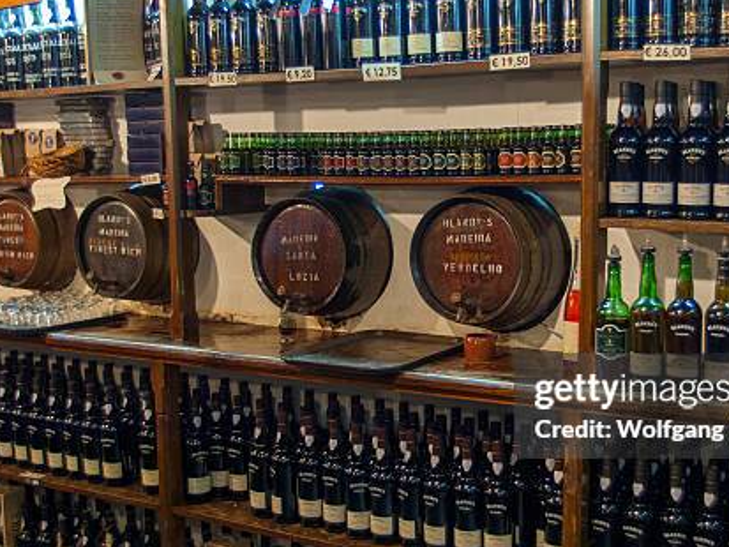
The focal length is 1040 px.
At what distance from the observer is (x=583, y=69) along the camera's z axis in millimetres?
2599

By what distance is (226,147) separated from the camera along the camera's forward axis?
3.44 m

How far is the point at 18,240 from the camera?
416 cm

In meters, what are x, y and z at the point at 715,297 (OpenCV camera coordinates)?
(0.89, 0.06, 2.61)

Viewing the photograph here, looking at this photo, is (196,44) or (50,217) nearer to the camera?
(196,44)

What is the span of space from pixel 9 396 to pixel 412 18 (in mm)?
2269

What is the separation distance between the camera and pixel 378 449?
3203mm

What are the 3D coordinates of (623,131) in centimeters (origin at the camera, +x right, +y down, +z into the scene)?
(66, -36, 263)

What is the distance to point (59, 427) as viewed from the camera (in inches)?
155

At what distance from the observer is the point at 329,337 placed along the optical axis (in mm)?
3469

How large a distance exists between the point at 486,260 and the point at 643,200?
56 centimetres

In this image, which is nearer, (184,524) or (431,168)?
(431,168)

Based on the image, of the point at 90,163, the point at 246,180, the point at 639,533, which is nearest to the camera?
the point at 639,533

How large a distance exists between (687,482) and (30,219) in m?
2.68

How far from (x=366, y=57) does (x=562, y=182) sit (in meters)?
0.71

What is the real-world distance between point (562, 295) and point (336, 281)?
714mm

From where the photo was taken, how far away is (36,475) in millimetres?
3936

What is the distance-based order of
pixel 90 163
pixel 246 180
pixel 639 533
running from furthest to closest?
pixel 90 163
pixel 246 180
pixel 639 533

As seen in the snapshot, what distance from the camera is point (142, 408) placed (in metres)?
3.81

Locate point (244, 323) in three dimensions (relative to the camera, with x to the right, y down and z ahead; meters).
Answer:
(-0.43, 0.18, 3.80)

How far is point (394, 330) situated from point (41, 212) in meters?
1.58

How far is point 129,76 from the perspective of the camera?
144 inches

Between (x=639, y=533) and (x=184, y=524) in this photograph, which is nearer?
(x=639, y=533)
